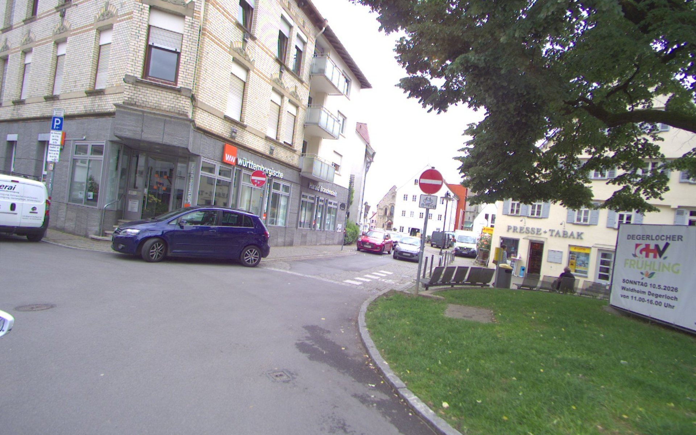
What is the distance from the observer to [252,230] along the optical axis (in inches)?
414

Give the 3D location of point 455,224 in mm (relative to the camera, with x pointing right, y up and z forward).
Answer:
(22173, 619, 75160)

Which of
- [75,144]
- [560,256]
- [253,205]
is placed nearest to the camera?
[75,144]

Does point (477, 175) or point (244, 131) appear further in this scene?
point (244, 131)

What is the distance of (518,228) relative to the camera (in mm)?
23429

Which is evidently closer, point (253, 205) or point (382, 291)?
point (382, 291)

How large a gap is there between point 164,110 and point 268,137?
5477 millimetres

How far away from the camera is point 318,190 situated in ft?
70.3

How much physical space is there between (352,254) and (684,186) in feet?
56.1

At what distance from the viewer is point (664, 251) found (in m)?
6.88

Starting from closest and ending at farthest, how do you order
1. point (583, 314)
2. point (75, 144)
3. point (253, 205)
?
point (583, 314) < point (75, 144) < point (253, 205)

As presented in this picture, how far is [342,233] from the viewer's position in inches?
1034

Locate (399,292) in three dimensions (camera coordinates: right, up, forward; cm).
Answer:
(126, -160, 905)

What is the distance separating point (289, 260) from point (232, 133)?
517cm

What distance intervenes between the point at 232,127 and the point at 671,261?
1339 cm

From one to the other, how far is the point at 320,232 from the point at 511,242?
14.1 m

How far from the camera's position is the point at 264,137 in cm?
1569

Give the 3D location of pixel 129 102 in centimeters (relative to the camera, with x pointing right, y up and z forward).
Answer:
(-644, 352, 1045)

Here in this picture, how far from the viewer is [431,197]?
844 centimetres

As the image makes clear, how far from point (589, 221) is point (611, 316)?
16.1 metres

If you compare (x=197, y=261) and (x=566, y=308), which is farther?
(x=197, y=261)

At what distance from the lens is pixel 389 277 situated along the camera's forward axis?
13221mm

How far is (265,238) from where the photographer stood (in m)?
10.7
